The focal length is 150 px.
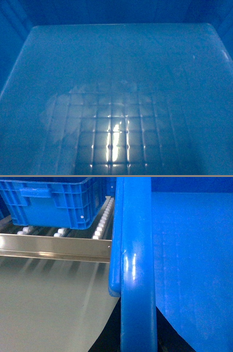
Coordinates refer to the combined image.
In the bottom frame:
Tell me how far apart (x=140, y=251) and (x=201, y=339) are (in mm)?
193

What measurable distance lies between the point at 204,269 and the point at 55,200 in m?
0.53

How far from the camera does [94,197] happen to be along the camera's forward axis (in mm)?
628

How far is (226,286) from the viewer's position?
22.4 cm

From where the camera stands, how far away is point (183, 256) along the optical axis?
0.24m

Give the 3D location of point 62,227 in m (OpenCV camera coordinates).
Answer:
(-0.237, -0.168, 0.607)

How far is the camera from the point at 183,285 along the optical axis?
0.741 feet

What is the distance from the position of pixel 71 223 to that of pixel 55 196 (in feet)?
0.35

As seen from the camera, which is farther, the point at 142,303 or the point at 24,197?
the point at 24,197

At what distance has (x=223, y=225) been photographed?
0.851 feet

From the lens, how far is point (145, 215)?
76mm

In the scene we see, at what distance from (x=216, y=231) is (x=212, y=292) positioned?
0.357 feet

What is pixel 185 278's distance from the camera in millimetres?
230

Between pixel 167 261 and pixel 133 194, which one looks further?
pixel 167 261

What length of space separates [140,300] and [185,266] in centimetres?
19.7

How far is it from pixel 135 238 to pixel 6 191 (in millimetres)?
650

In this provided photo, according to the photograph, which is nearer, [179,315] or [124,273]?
[124,273]

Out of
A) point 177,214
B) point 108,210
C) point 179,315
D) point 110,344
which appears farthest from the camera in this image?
point 108,210

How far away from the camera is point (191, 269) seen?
0.23 m

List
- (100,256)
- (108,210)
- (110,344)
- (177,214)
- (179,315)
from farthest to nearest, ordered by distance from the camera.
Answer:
(108,210), (100,256), (177,214), (179,315), (110,344)

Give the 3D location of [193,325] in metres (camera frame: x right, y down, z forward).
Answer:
(0.104, 0.081, 0.207)

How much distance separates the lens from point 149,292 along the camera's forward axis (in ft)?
0.21

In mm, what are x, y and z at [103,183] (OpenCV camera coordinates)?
(-73, -378, 661)
